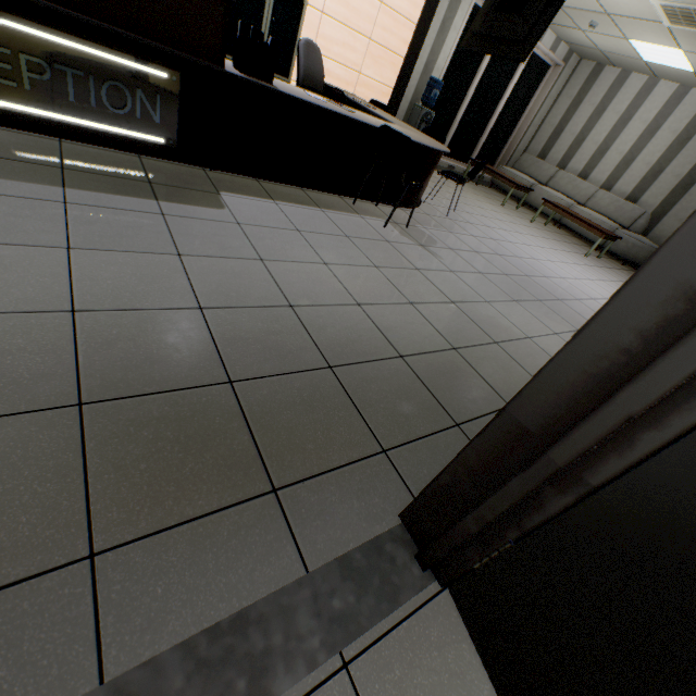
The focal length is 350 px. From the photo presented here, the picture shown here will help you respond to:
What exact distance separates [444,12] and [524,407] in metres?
8.61

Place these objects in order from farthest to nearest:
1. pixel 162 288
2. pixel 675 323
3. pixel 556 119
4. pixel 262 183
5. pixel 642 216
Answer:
pixel 556 119 → pixel 642 216 → pixel 262 183 → pixel 162 288 → pixel 675 323

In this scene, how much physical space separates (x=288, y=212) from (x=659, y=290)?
291 centimetres

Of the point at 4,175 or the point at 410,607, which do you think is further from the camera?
the point at 4,175

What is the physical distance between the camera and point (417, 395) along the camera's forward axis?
1.83 m

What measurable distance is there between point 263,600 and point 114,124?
3.31 meters

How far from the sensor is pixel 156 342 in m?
1.47

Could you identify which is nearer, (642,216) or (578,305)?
(578,305)

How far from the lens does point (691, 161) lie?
7.32 m

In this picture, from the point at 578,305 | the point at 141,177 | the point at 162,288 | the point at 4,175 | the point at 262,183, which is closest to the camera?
the point at 162,288

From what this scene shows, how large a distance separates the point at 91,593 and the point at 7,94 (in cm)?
313

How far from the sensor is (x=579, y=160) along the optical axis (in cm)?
893

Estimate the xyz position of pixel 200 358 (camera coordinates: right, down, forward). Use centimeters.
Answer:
(-63, 4, 149)

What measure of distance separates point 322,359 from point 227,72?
2.52 metres

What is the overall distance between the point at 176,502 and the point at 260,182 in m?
3.19

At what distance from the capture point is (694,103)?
720cm

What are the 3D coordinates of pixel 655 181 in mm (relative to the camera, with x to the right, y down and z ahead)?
(6883, -3740, 7797)

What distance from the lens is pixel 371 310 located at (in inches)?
91.4

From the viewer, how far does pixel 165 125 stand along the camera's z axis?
280 centimetres

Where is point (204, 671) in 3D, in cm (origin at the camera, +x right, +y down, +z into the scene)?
(-33, 75, 80)

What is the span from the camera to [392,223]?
3.97 m

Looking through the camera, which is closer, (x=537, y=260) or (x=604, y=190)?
(x=537, y=260)

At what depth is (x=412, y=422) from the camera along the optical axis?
5.46 ft
